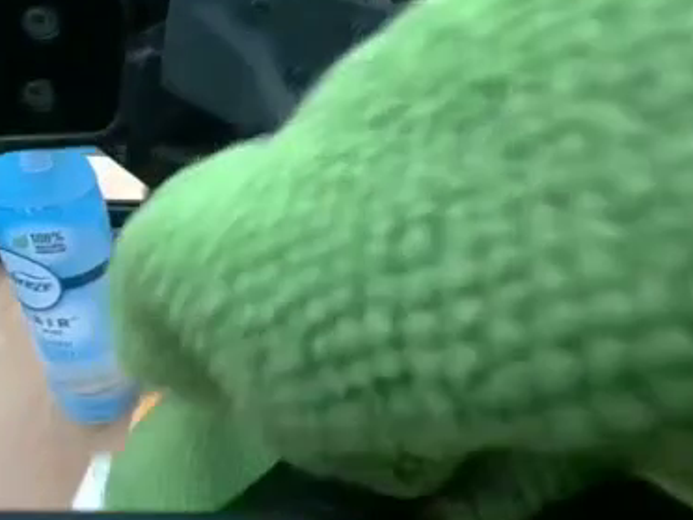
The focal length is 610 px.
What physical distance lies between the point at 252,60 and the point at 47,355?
307mm

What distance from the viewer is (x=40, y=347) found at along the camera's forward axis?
1.199 ft

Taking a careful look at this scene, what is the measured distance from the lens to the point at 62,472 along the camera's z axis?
1.247ft

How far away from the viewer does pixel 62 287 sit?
332 millimetres

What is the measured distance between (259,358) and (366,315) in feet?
0.042

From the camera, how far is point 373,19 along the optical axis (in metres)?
0.131

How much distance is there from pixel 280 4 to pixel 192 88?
0.083ft

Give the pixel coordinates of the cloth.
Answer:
[569, 241]

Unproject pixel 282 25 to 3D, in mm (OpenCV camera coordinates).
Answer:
(-13, -49, 129)

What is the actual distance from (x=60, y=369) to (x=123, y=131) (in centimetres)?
26.1

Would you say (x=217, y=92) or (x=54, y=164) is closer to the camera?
(x=217, y=92)

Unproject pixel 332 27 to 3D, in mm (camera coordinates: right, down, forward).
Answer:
(-3, -49, 130)

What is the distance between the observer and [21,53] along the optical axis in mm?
145

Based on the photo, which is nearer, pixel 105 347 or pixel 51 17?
pixel 51 17

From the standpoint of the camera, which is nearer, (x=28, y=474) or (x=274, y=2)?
(x=274, y=2)

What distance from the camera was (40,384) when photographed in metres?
0.432

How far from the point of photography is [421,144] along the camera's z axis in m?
0.059

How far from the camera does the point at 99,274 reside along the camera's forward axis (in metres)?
0.342
